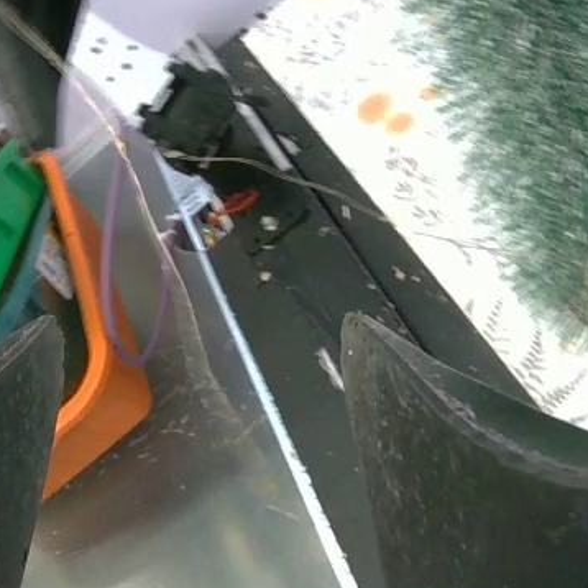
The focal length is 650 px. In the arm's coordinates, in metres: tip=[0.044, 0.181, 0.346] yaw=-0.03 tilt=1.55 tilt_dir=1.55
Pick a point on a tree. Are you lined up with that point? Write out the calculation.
Tree: at (570, 48)
Spot straight below the gripper: (553, 572)
Gap right in the picture ≈ 0.107 m
Gap up in the picture ≈ 0.144 m
Picture right, in the arm's axes = (cos(yaw), sin(yaw)) = (cos(-0.03), sin(-0.03)) = (1.000, -0.030)
Picture up, in the arm's axes = (-sin(yaw), cos(yaw)) = (0.030, 1.000)
Move = gap right · picture right + gap up · picture up = 0.107 · (1.000, -0.030) + 0.144 · (0.030, 1.000) = (0.111, 0.141) m
Target = tip + move = (0.044, 0.181) + (0.111, 0.141) = (0.155, 0.322) m
Distance to move = √(0.111² + 0.141²) = 0.179 m
Lined up (within 0.02 m)? 0.179 ≥ 0.02, so no
